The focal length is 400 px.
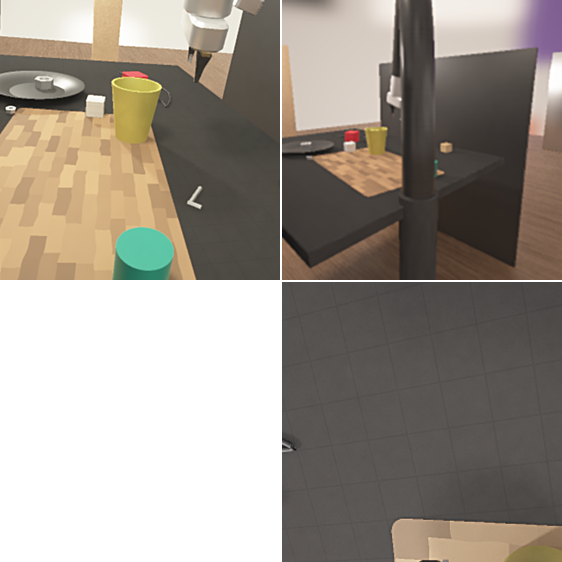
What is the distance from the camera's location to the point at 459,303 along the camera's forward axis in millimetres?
233

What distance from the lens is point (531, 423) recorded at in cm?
22.8

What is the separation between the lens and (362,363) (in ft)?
0.857

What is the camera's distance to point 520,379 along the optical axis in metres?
0.227

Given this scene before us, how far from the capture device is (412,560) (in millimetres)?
271
